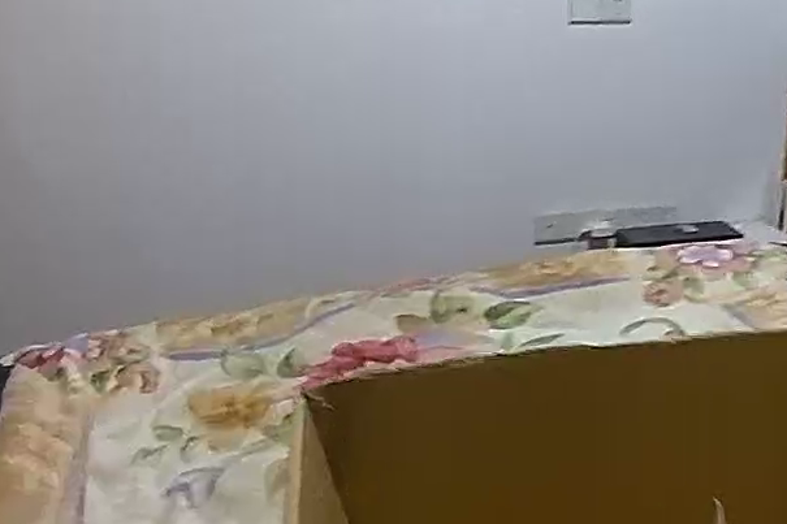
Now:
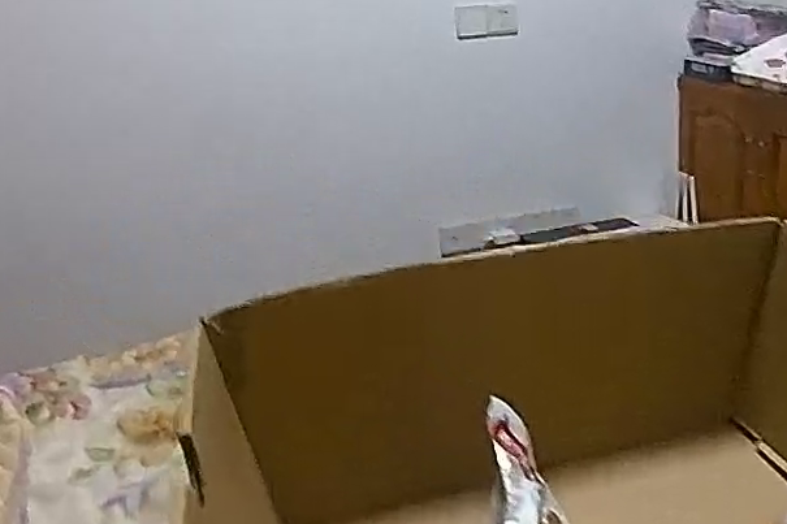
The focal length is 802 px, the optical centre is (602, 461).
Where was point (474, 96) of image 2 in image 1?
[581, 84]
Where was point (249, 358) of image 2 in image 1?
[357, 440]
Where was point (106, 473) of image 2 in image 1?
[171, 455]
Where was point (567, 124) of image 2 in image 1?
[674, 121]
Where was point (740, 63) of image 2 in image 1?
out of view
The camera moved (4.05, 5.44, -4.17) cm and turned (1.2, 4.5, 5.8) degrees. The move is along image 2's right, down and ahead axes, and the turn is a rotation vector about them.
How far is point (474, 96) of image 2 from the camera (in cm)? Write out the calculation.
Same point in image 1: (581, 84)
Lens distortion: too large to triangulate
Estimated depth ≈ 190.6 cm
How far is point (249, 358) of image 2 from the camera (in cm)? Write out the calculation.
Same point in image 1: (357, 440)
Lens distortion: too large to triangulate
Estimated depth ≈ 33.0 cm
